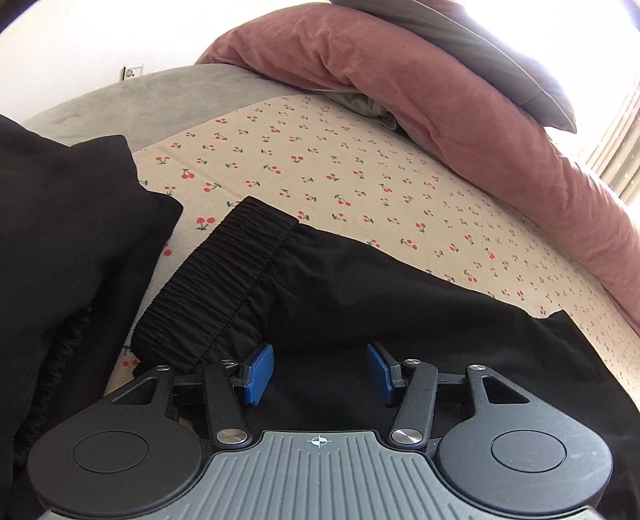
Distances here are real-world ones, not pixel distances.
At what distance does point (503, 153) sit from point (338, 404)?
47.3cm

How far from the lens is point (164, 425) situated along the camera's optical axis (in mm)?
60

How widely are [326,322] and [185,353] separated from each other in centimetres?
8.0

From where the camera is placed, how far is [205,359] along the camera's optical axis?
0.131 metres

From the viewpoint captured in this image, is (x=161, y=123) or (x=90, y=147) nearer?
(x=90, y=147)

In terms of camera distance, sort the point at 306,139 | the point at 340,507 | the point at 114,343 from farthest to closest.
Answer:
the point at 306,139 → the point at 114,343 → the point at 340,507

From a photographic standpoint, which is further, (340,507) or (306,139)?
(306,139)

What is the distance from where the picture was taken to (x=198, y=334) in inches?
5.36

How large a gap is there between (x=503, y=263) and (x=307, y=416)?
0.328 m

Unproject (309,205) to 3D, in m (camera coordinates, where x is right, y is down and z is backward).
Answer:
(-0.011, -0.070, -0.281)

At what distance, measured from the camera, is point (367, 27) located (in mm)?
403

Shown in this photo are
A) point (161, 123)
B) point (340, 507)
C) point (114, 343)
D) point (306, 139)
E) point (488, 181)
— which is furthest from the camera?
point (488, 181)

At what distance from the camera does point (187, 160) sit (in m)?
0.264

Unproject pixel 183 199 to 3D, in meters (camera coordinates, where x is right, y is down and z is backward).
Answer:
(-0.115, -0.066, -0.229)

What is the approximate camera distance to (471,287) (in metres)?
0.286

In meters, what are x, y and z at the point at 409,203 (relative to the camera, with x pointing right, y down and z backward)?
(0.106, -0.091, -0.343)

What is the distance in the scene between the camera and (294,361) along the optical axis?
0.166 meters

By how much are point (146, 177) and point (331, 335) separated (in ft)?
0.700

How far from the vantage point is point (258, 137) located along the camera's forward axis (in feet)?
1.089

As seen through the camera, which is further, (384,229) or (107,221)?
(384,229)

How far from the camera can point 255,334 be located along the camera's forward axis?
153 mm

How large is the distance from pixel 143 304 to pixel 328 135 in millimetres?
336

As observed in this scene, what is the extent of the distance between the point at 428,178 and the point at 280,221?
12.28 inches
